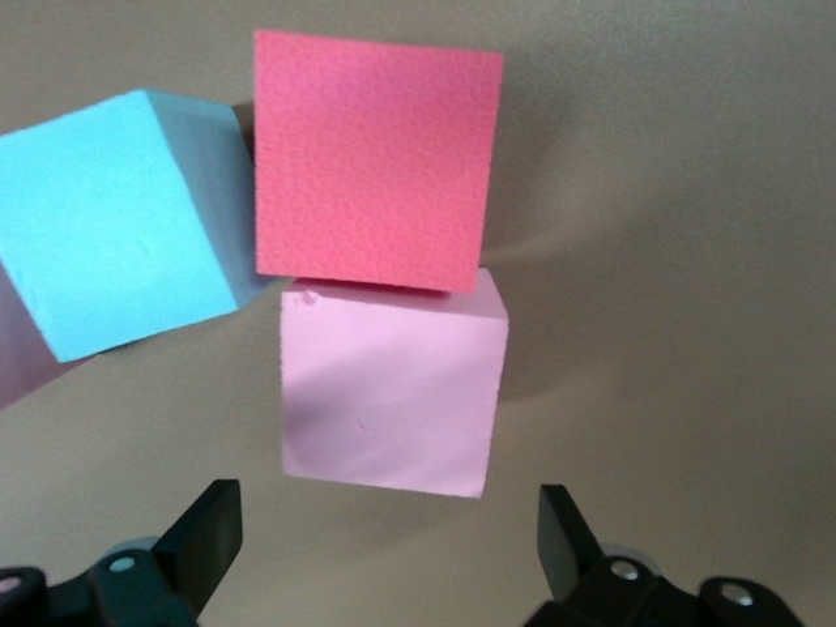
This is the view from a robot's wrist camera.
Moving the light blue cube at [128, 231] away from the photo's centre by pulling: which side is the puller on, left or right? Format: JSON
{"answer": "left"}
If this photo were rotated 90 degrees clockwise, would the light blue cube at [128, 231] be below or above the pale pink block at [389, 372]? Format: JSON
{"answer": "above"}
